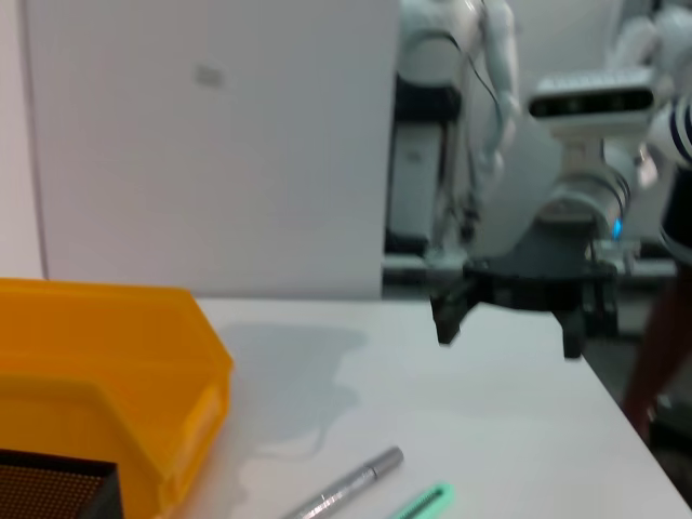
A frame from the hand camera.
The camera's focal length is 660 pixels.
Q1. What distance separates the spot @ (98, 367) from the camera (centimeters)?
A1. 50 centimeters

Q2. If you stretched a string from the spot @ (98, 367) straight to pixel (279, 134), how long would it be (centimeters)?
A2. 34 centimeters

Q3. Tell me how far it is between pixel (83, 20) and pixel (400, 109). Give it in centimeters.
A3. 170 centimeters

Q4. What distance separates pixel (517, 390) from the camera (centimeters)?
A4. 59 centimeters

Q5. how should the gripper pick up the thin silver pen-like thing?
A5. close the fingers gently across its narrow width near the middle so it doesn't roll away.

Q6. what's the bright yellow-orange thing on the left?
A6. an open plastic bin

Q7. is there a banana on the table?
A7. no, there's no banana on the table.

